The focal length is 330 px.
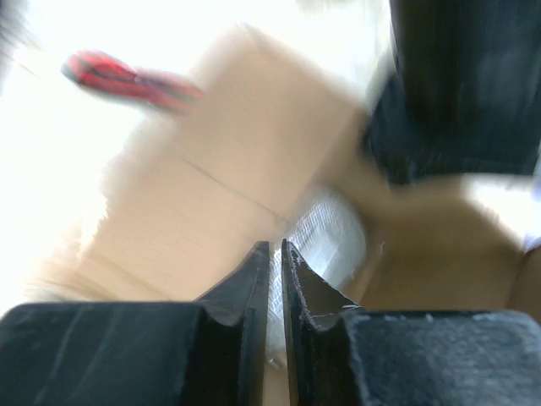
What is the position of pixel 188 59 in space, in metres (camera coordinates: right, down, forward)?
(-0.105, -0.175, 0.390)

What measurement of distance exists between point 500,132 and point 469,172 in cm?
2.2

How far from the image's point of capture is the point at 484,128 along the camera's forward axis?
153 mm

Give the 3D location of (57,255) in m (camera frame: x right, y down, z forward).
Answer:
(-0.234, 0.051, 0.349)

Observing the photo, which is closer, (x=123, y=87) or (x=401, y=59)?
(x=401, y=59)

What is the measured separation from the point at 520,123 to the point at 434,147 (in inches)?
1.44

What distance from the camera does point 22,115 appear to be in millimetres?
347

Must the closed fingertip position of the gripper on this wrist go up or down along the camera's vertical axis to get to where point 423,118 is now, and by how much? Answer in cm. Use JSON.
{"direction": "up", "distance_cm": 6.2}

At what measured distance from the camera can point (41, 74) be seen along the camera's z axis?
0.353 meters

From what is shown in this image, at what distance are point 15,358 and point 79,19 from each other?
1.460 ft

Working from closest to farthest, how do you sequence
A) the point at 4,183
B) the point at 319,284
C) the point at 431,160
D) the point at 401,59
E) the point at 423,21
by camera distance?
the point at 319,284 < the point at 423,21 < the point at 401,59 < the point at 431,160 < the point at 4,183

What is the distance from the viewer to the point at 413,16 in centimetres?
11.7

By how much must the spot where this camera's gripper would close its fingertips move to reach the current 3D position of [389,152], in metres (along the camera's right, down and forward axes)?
(0.061, -0.047, 0.027)

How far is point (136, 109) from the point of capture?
1.226 feet

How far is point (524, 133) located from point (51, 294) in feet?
1.381

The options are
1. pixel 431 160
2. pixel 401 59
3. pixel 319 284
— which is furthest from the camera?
pixel 431 160

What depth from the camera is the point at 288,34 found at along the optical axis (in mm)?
421

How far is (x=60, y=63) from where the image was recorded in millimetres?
357

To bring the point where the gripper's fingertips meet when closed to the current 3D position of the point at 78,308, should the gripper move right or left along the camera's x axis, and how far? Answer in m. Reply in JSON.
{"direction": "left", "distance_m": 0.020}

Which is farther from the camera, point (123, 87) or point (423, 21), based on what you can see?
point (123, 87)

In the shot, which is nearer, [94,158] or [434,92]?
[434,92]

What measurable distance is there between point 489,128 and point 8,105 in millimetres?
432

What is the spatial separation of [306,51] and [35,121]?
0.324m

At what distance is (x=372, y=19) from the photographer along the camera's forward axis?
1.481ft

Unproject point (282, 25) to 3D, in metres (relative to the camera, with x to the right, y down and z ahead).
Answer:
(0.007, -0.232, 0.420)

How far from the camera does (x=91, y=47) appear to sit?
0.364 meters

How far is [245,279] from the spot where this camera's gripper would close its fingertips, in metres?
0.050
